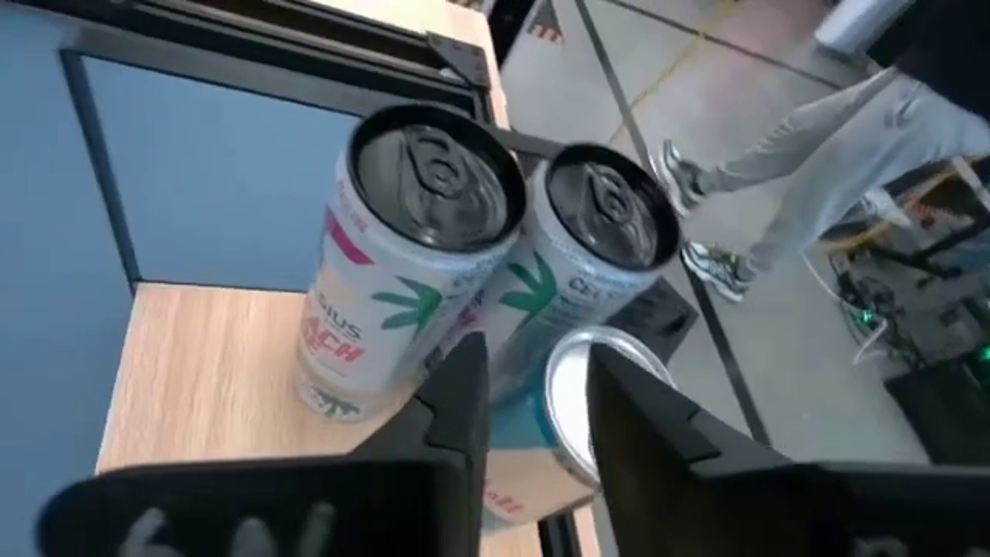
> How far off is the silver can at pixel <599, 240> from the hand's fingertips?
About 6.2 cm.
